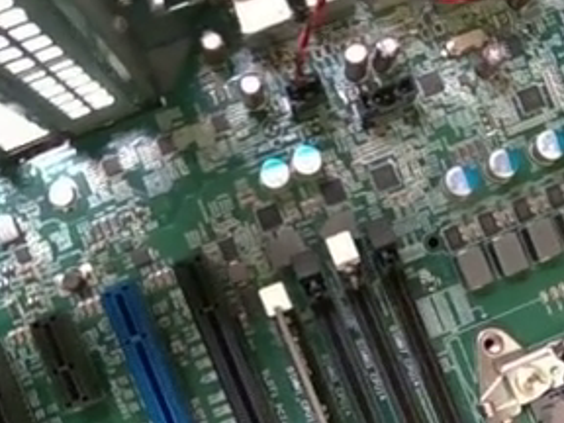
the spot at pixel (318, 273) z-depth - 0.195 m
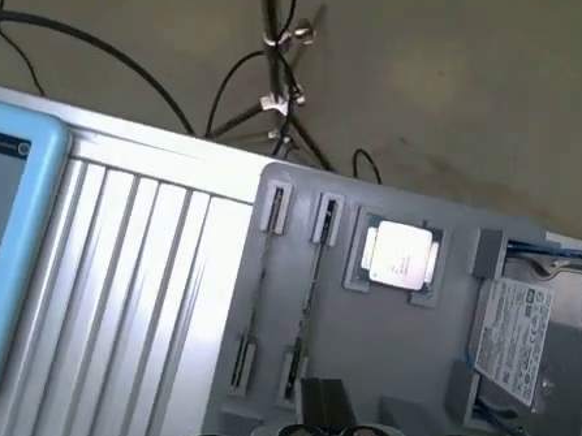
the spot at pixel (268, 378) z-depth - 0.358 m
